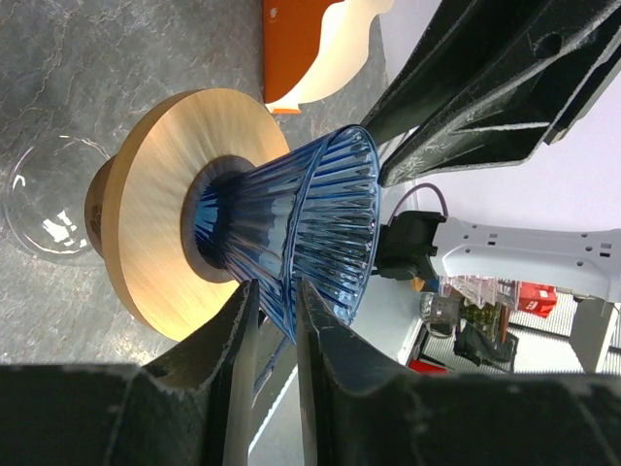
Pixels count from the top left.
Q: Can you measure point column 307, row 331 to point column 189, row 98?
A. 11.4 centimetres B. 6.5 centimetres C. 20.0 centimetres
A: A. 11.4 centimetres
Q: Which is the closer of the two, point column 114, row 241 or point column 456, row 163?
A. point column 114, row 241 B. point column 456, row 163
A: A. point column 114, row 241
Q: Can you tell how far point column 189, row 98 is from the camera?
A. 16.6 centimetres B. 7.9 centimetres
A: A. 16.6 centimetres
Q: how far point column 564, row 64 from point column 91, row 348
A. 33.7 centimetres B. 48.1 centimetres
A: A. 33.7 centimetres
Q: Identify whichever of point column 523, row 50 and point column 91, row 348 lies farther from the camera.
A. point column 91, row 348 B. point column 523, row 50
A: A. point column 91, row 348
Q: How far from the camera would you say point column 564, row 64 is?
A. 18.3 centimetres B. 5.4 centimetres C. 9.9 centimetres
A: A. 18.3 centimetres
Q: Point column 307, row 331 is less than 5.7 centimetres from camera, true?
A. Yes B. No
A: B. No
